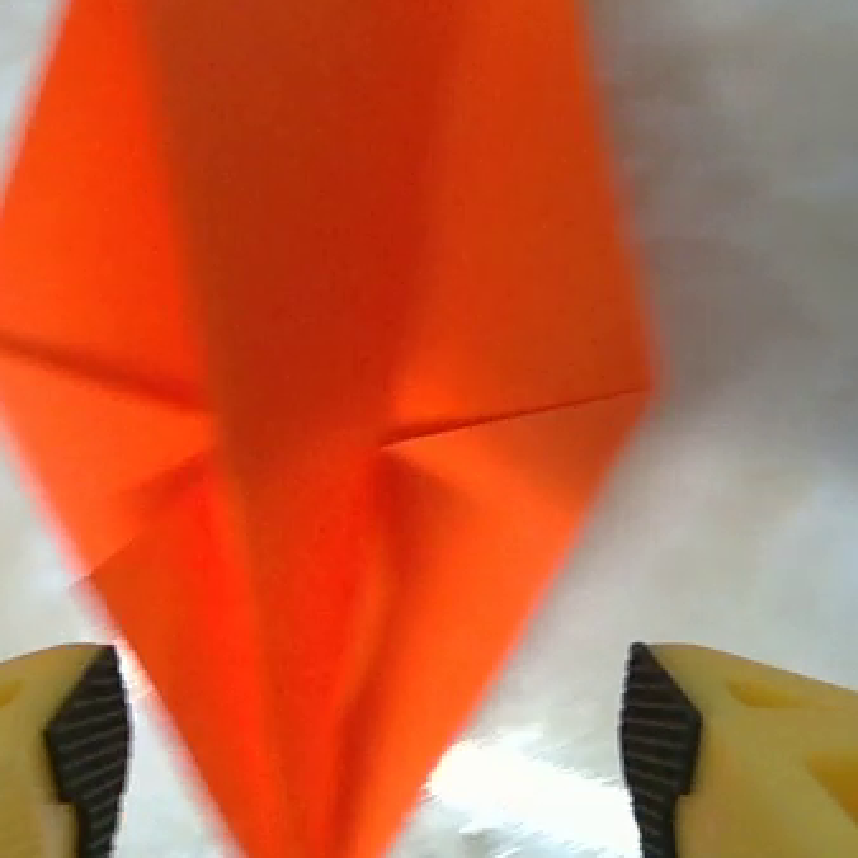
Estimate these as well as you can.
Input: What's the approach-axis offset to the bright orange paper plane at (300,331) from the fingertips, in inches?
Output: 3.0
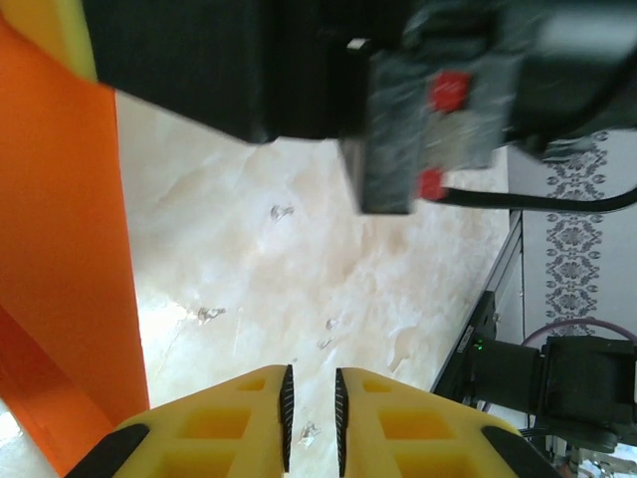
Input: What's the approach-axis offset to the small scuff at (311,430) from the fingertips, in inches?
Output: 2.7
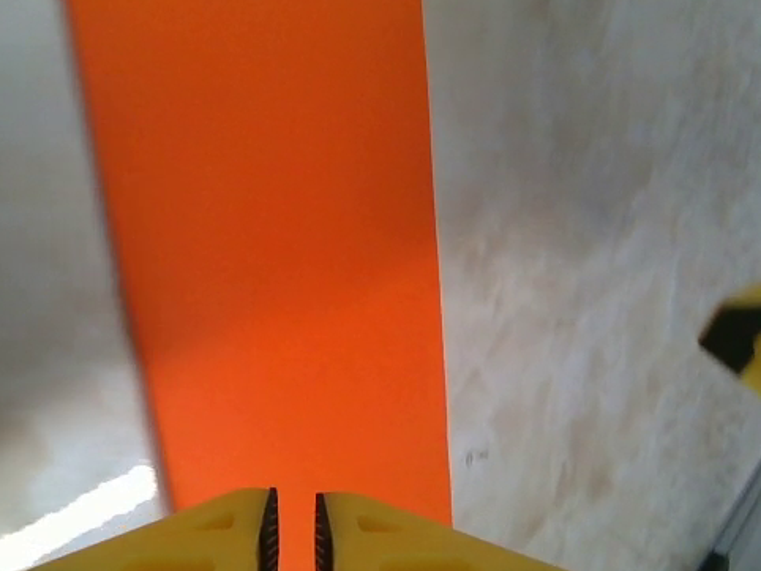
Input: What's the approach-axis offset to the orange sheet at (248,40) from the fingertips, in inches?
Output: 2.8
